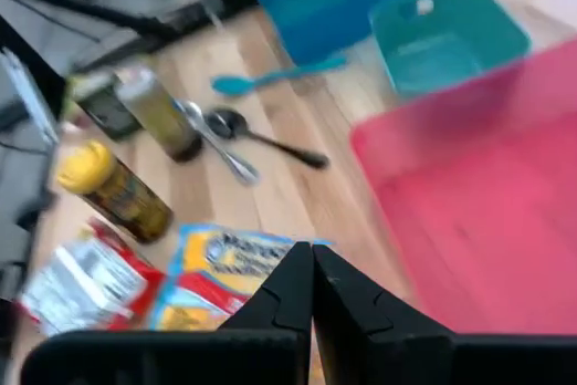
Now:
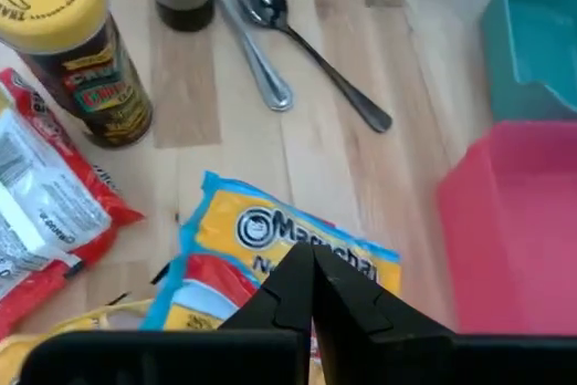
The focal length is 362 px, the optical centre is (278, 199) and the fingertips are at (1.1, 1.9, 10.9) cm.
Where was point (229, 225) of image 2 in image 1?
[199, 252]
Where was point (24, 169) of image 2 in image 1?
[97, 264]
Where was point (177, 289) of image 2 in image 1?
[170, 297]
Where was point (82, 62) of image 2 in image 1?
[110, 191]
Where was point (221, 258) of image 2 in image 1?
[196, 273]
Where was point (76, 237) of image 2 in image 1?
[126, 295]
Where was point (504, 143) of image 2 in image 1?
[376, 134]
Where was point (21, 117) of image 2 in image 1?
[98, 239]
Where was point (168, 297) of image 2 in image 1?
[163, 300]
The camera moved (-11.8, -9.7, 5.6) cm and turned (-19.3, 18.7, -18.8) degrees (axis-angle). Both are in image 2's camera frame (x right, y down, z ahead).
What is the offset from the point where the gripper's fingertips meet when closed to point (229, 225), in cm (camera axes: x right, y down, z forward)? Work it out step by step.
Match in image 1: (199, 252)
Lens distortion: small
Without the rotation = (199, 252) rotated by (19.3, -18.7, 18.8) degrees = (64, 73)
Parallax in x = 64 - 229 = -165 px
Pixels from centre = 64 - 278 = -214 px
Depth = (focal length × move right - pixels from centre × move ahead) / parallax = (362 × (-11.8) - (-214) × 5.6) / (-165) = (-4271.6 - (-1198.4)) / (-165) = -3073.2 / (-165) = 18.6 cm
Right of the camera = (x - centre x) × depth / focal length = (229 - 278) × 18.6 / 362 = -2.5 cm
Down from the camera = (y - centre y) × depth / focal length = (225 - 199) × 18.6 / 362 = 1.3 cm
Offset = (right, down, depth) - fingertips = (-2.5, 1.3, 18.6) - (1.1, 1.9, 10.9) = (-3.6, -0.6, 7.7) cm
If I closed now, would that point be between the fingertips? no
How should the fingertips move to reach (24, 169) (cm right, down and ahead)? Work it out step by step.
Match in image 1: (97, 264)
Lens distortion: small
Without the rotation = (97, 264) rotated by (19.3, -18.7, 18.8) degrees = (-88, 37)
Parallax in y = 37 - 169 = -132 px
Pixels from centre = 37 - 199 = -162 px
Depth = (focal length × move down - pixels from centre × move ahead) / parallax = (362 × (-9.7) - (-162) × 5.6) / (-132) = (-3511.4 - (-907.2)) / (-132) = -2604.2 / (-132) = 19.7 cm
Right of the camera ≈ -14.0 cm
Down from the camera ≈ -1.6 cm
Offset = (right, down, depth) - fingertips = (-14.0, -1.6, 19.7) - (1.1, 1.9, 10.9) = (-15.1, -3.5, 8.8) cm
If I closed now, would that point be between the fingertips? no
